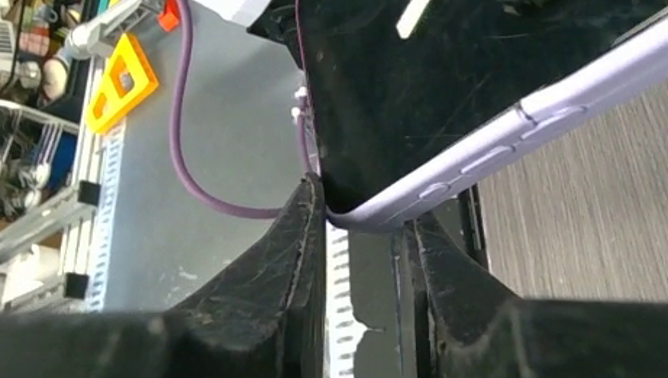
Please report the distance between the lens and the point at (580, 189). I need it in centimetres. 37.9
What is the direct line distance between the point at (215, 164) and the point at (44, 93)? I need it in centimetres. 235.9
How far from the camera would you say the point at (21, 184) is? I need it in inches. 100.4
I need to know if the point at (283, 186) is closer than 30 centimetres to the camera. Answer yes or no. no
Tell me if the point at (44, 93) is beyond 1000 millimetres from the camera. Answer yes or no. yes
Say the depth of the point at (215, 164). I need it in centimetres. 65.6
